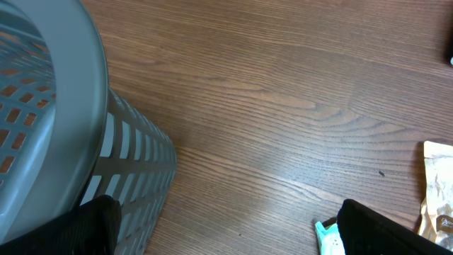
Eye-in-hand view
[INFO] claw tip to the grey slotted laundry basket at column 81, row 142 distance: 2.4 in
